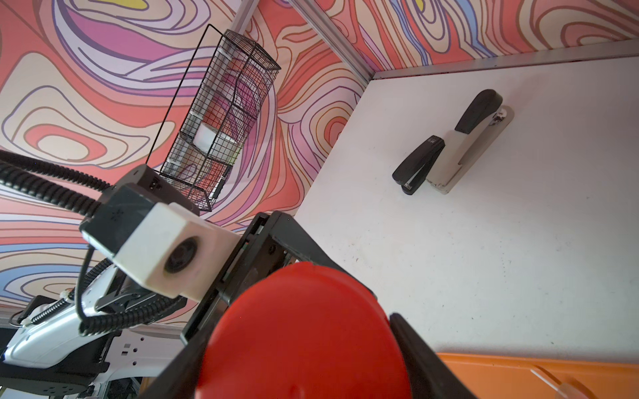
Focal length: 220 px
Of the spot at pixel <275, 180> and the spot at pixel <555, 65>, which one is farther from the camera?
The spot at pixel <275, 180>.
From the camera's point of view, is the spot at pixel <542, 324> or the spot at pixel <356, 79> farther away?
The spot at pixel <356, 79>.
In this picture, how far from the camera is the spot at pixel <475, 288>, in cm?
30.3 centimetres.
